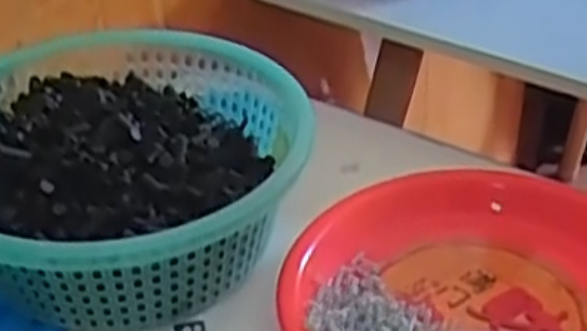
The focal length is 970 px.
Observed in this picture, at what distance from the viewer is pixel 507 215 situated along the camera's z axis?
2.134 ft

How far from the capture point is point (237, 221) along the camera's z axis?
54.8 cm

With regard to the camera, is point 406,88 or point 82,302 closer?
point 82,302

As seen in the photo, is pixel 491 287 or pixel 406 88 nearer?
pixel 491 287

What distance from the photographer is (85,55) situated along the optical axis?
72.4cm

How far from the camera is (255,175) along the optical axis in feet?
2.083

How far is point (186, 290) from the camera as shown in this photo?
563mm

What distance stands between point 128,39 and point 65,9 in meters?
0.064

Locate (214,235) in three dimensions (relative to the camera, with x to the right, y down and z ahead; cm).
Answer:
(-4.4, 3.9, 53.6)

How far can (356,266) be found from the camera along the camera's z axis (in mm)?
620

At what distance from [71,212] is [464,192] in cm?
27.0

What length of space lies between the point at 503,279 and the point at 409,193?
94mm

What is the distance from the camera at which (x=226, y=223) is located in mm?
535

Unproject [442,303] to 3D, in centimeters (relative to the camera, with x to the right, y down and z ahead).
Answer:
(9.2, 8.5, 59.1)

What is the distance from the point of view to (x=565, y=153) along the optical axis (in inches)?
89.97

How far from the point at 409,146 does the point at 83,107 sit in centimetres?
26.4

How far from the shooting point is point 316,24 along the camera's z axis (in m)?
0.859

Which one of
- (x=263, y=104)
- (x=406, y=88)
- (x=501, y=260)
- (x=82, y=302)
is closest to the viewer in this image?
(x=82, y=302)

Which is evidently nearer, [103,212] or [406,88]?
[103,212]

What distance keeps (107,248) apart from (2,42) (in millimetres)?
270

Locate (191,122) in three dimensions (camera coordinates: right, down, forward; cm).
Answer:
(-7.2, -3.0, 68.7)

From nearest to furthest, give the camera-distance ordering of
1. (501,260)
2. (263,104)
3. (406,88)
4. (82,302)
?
(82,302) < (501,260) < (263,104) < (406,88)

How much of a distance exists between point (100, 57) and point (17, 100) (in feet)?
0.235
